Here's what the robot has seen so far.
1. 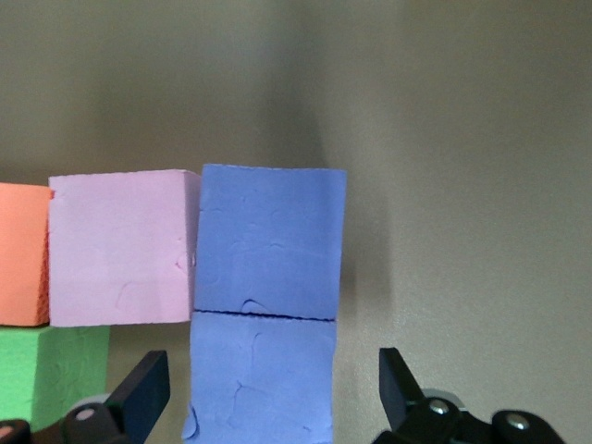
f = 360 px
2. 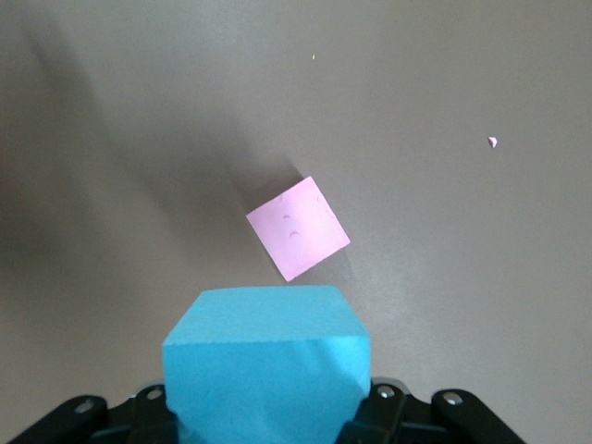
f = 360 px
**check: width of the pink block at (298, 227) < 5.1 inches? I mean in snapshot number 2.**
Yes

